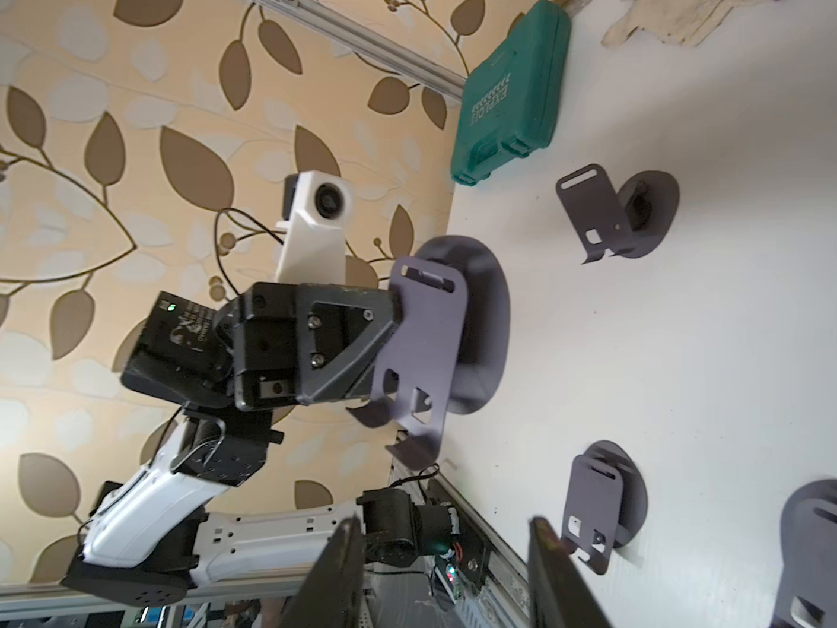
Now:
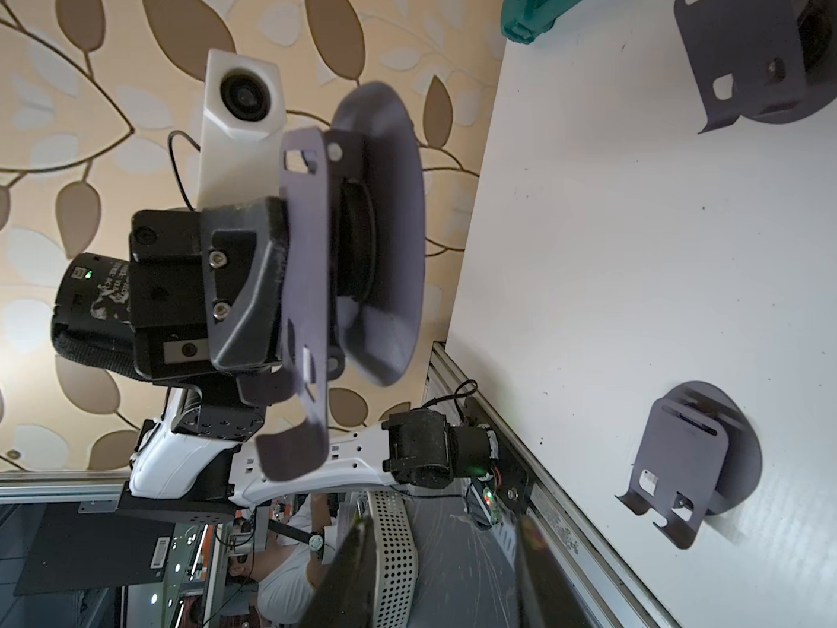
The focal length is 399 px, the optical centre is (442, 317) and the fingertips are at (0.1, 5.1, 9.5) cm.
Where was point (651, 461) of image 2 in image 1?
[575, 508]
